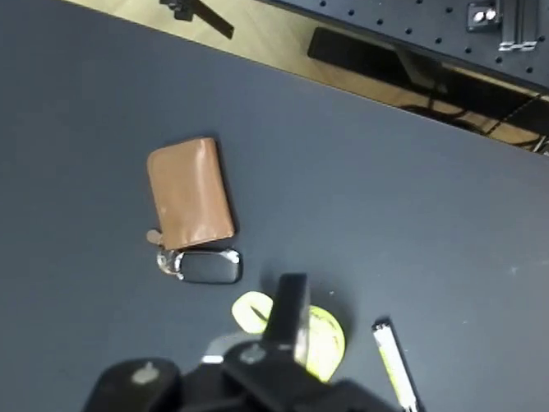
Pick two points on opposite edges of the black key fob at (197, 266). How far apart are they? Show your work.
True size ~ 9.4 cm
Opposite edges: (160, 267), (241, 266)
Size in the image = sqrt((241 - 160)**2 + (267 - 266)**2) = 81 px
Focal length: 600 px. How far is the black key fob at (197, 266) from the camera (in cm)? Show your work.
Distance = focal length * true size / size in the image = 600 * 9.4 / 81 = 69.6 cm
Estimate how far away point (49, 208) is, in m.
0.71
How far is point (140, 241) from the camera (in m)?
0.69
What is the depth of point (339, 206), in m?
0.64
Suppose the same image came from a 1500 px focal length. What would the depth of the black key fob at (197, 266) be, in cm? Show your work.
Distance = focal length * true size / size in the image = 1500 * 9.4 / 81 = 174.1 cm
